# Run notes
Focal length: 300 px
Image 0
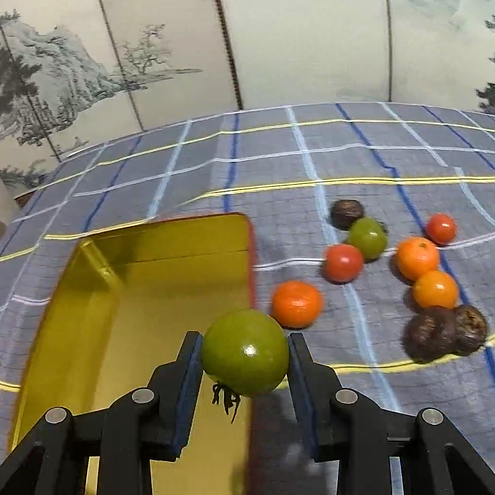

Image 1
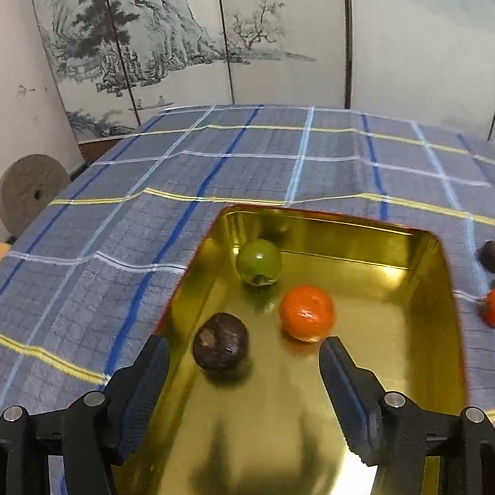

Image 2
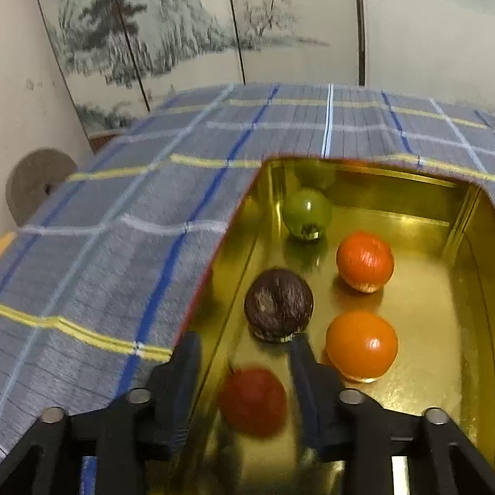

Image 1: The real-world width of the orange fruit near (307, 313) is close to 37 millimetres.
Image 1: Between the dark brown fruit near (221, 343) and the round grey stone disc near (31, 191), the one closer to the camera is the dark brown fruit.
